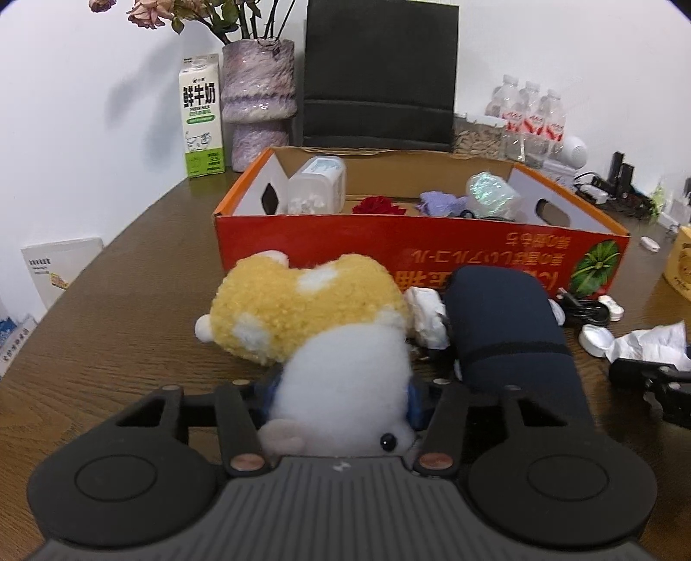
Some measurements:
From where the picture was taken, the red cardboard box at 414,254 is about 191 mm away.
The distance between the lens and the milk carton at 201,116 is 469 mm.
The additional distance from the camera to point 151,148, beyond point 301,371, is 460 mm.
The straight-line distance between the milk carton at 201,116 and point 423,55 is 392 mm.
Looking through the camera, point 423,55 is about 411 mm away.
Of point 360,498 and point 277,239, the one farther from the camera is point 277,239.
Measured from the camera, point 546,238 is 187 mm away.
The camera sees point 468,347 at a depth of 147 mm.
